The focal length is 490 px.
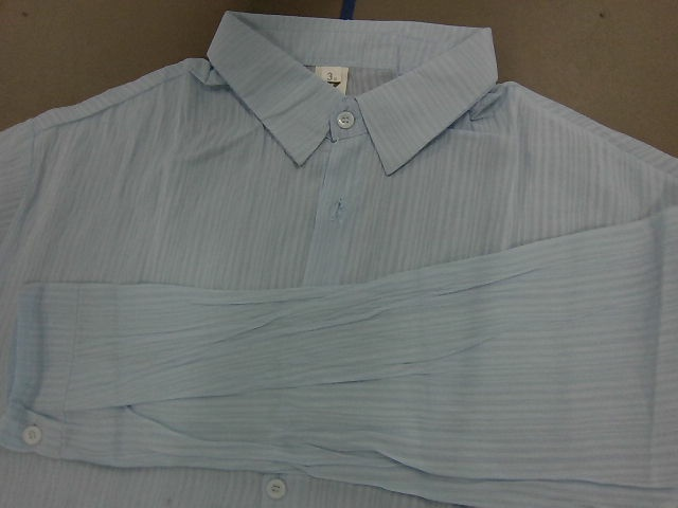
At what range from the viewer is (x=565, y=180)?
33.3cm

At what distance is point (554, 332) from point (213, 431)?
0.759ft

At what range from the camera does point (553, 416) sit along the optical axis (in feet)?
0.988

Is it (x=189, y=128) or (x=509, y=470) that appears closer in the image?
(x=509, y=470)

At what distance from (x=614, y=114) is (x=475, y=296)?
0.529ft

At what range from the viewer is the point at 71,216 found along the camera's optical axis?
1.221 feet

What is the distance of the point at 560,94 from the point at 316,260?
0.209 metres

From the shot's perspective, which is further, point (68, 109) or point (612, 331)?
point (68, 109)

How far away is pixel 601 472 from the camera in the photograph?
0.291 meters

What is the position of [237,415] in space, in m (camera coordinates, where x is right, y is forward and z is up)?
(-0.068, 0.325, -0.108)

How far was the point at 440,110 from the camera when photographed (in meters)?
0.347

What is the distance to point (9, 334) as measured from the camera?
0.359 m

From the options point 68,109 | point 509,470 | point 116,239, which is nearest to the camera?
point 509,470

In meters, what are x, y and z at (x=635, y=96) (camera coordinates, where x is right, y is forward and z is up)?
(0.204, 0.339, 0.108)

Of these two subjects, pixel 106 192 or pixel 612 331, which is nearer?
pixel 612 331

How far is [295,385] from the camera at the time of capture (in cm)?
32.5

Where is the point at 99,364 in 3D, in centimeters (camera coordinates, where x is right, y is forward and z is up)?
(-17.0, 34.5, -7.9)

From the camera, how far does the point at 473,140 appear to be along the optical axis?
0.344 metres

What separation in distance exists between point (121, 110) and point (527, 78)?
0.308 m

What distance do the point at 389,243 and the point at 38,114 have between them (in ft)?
0.993

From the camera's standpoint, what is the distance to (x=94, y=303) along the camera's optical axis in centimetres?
35.5

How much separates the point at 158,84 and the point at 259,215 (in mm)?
139

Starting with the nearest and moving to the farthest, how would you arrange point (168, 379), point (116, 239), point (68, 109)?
point (168, 379) < point (116, 239) < point (68, 109)
